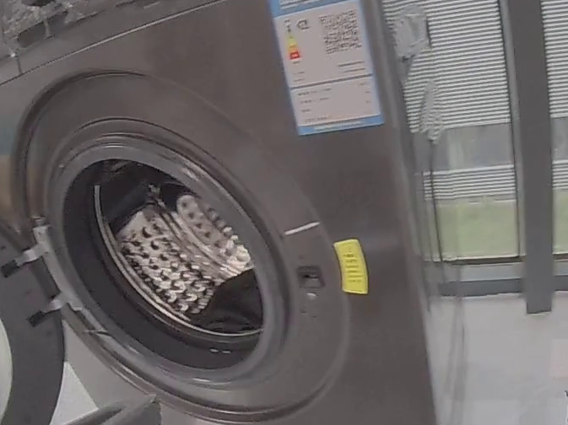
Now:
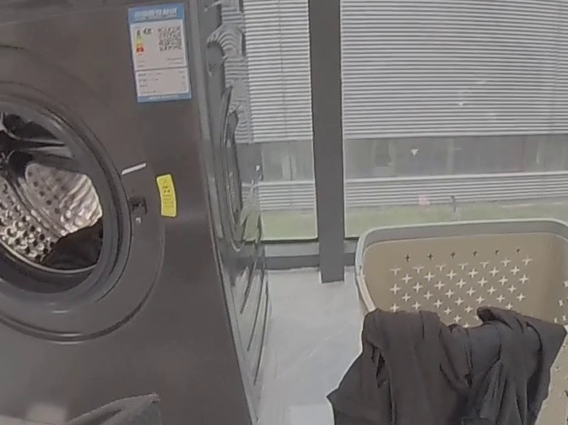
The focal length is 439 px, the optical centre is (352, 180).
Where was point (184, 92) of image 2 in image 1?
[370, 115]
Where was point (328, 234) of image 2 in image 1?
[534, 254]
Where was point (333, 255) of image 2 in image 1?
[540, 278]
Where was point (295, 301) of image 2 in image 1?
[494, 338]
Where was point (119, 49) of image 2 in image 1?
[264, 57]
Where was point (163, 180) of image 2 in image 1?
[344, 246]
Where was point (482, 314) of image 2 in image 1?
out of view
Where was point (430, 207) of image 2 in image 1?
out of view
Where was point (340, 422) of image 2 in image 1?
out of view
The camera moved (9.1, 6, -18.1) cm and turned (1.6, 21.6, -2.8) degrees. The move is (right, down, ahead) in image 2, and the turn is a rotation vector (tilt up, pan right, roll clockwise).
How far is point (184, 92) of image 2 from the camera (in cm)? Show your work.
In image 1: (370, 115)
Lens distortion: too large to triangulate
Estimated depth ≈ 48.4 cm
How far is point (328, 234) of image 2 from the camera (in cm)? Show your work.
In image 1: (534, 254)
Lens distortion: too large to triangulate
Estimated depth ≈ 114.2 cm
